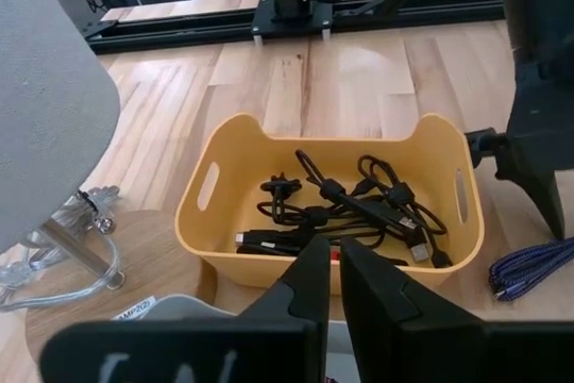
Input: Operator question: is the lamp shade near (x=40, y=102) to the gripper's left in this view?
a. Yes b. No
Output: a.
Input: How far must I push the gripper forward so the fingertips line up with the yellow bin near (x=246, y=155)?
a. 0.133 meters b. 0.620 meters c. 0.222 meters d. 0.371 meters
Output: c.
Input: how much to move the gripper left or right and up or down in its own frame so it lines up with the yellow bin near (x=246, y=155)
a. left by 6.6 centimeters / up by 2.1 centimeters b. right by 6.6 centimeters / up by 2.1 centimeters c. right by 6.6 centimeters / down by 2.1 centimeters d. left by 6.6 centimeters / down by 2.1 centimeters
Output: d.
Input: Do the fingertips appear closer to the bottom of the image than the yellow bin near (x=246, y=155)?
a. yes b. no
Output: a.
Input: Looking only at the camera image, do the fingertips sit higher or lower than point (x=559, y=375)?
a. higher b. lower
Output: a.
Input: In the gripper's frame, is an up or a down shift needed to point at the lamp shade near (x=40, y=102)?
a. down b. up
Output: b.
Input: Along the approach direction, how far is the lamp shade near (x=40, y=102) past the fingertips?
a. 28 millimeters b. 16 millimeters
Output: a.
